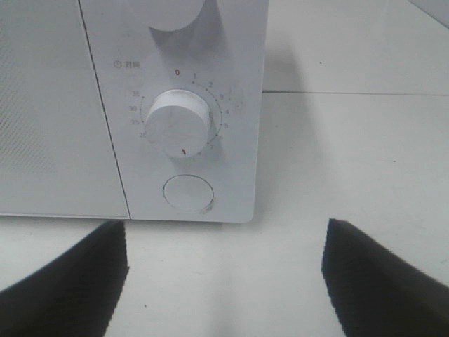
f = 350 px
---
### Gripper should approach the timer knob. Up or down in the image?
Up

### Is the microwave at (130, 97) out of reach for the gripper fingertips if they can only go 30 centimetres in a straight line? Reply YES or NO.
NO

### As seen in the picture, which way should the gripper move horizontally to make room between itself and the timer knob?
Right

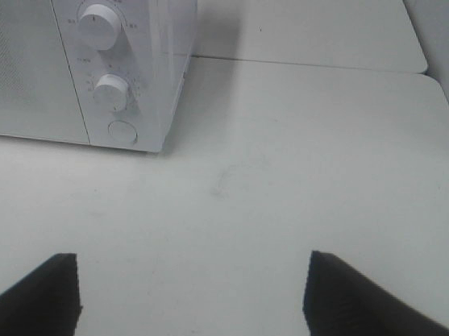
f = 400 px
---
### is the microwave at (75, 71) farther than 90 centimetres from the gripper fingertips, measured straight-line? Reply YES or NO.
NO

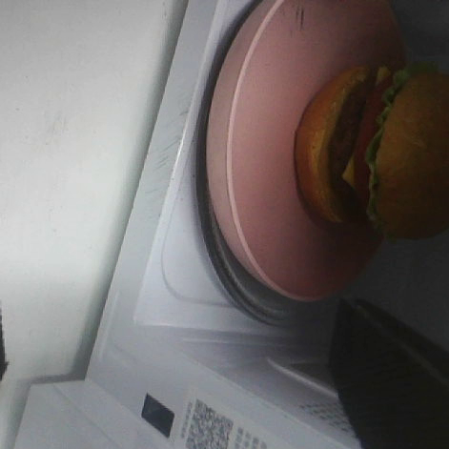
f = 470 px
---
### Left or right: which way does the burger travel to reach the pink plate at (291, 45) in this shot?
Left

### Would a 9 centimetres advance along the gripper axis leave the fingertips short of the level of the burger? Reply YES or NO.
YES

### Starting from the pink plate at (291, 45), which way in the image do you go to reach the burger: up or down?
Down

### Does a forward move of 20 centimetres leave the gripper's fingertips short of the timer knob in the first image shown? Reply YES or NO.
NO

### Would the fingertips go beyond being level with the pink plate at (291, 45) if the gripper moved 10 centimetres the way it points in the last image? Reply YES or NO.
NO

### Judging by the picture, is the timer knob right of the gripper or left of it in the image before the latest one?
Left

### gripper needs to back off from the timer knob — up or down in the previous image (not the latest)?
Down

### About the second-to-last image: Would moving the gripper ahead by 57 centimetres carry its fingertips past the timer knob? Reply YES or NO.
YES

